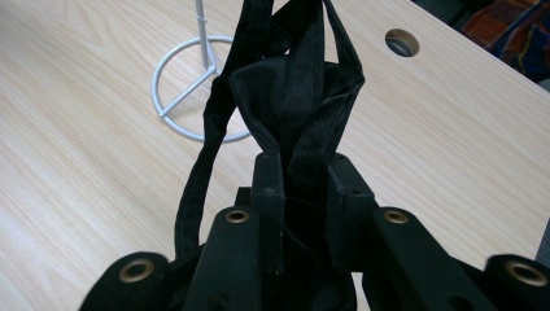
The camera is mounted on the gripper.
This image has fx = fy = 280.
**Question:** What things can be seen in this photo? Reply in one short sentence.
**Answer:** There is a black fabric item with straps, a white wire stand, a black gripper, a table with a round hole, and some patterned cloth in the corner.

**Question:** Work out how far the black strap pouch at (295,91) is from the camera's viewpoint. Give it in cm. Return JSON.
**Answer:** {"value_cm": 9.2}

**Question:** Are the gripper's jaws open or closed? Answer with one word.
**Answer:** Closed

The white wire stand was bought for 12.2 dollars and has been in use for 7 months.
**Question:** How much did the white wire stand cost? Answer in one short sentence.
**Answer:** The white wire stand cost 12.2 dollars.

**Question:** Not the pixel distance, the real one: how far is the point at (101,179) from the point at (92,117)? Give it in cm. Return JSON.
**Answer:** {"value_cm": 6.7}

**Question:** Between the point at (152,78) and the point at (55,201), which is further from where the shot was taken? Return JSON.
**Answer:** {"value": "point at (152,78)"}

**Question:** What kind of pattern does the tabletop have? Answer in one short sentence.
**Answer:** The tabletop has a light wood-grain pattern.

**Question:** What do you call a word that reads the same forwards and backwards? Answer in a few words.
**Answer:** A palindrome

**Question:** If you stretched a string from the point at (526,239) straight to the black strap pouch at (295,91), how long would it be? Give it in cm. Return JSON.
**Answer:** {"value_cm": 34.1}

